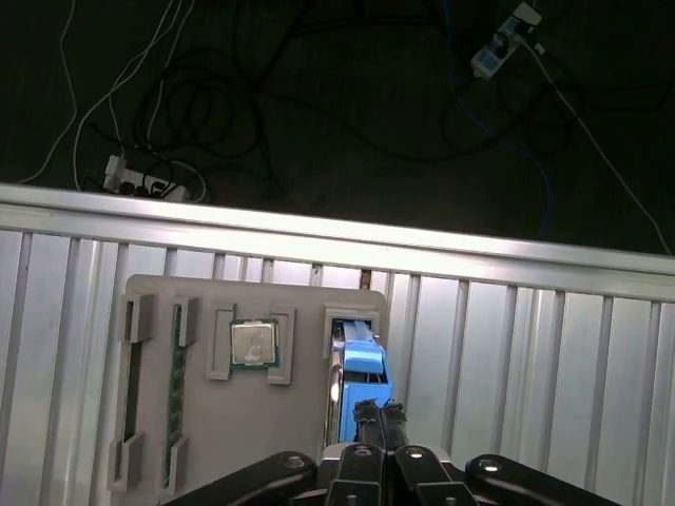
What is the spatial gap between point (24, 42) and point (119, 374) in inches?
50.67

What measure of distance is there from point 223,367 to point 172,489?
0.095 m

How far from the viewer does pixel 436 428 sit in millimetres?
335

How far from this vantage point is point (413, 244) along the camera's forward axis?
336 mm

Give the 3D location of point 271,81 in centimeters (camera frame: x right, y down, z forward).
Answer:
(-18.0, -48.2, 113.5)

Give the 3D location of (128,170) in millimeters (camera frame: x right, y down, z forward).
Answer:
(-578, -242, 1143)

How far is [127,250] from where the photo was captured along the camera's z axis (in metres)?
0.336

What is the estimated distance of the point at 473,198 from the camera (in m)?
1.145

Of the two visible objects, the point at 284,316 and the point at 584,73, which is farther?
the point at 584,73

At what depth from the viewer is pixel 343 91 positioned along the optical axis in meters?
1.136

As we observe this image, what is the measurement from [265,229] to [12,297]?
0.212 meters

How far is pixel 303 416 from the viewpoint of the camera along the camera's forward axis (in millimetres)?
328

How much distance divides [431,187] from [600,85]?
0.551 metres

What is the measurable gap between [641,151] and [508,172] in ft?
1.245

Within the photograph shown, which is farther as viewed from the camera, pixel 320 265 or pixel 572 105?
pixel 572 105

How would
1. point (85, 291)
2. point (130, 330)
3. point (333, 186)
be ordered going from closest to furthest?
point (130, 330), point (85, 291), point (333, 186)

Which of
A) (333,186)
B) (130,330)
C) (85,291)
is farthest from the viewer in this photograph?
(333,186)

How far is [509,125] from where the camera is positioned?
45.08 inches

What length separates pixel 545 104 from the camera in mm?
1145

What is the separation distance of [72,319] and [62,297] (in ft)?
0.064

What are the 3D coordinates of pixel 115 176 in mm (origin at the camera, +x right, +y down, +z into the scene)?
(-609, -224, 1136)

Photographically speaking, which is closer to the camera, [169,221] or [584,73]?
[169,221]

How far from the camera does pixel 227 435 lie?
32.7 cm
